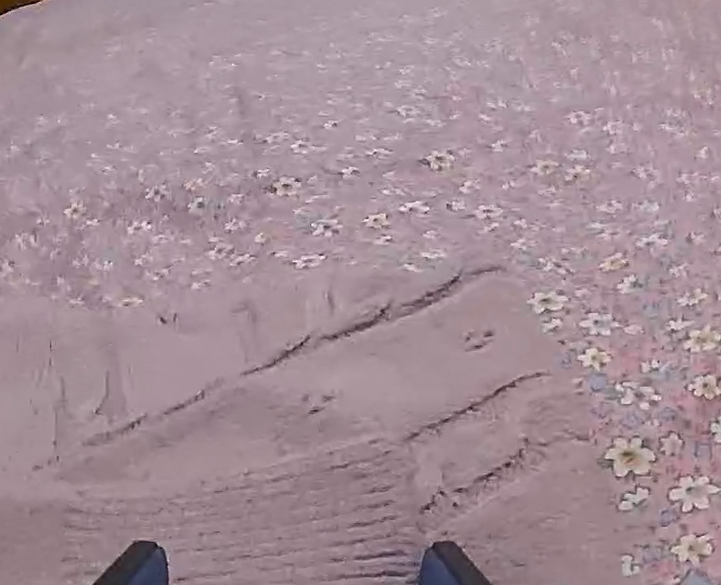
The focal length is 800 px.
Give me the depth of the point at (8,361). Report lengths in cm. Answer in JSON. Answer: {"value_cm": 26.8}
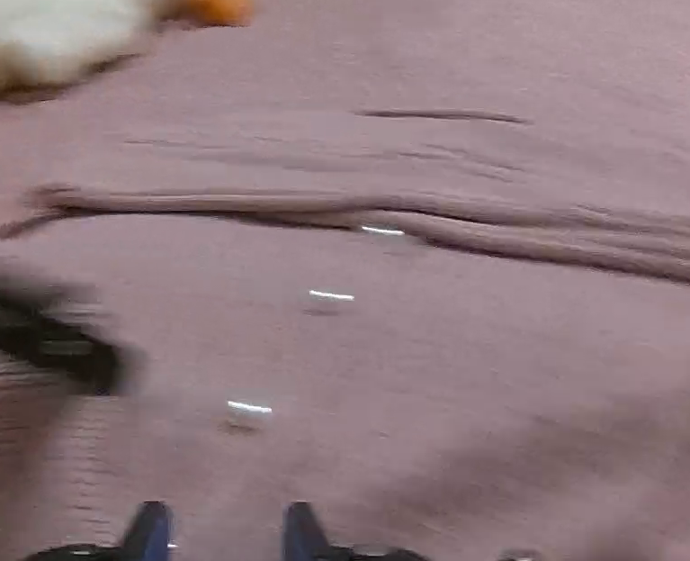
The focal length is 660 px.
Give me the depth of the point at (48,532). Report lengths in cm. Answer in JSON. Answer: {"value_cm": 19.1}
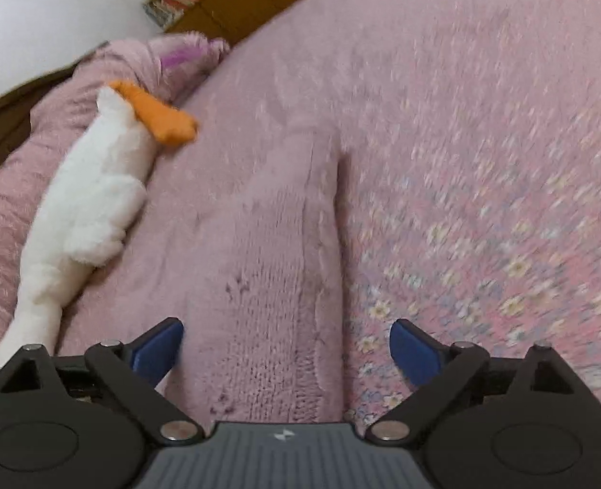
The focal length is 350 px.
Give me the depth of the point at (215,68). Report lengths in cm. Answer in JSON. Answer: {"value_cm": 127.5}
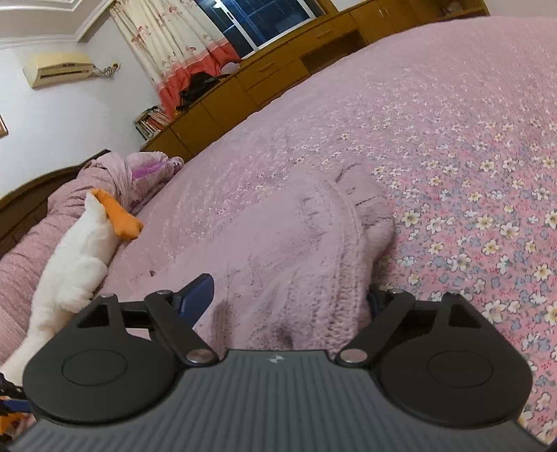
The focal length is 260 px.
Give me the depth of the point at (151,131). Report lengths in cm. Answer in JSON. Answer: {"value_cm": 240.2}
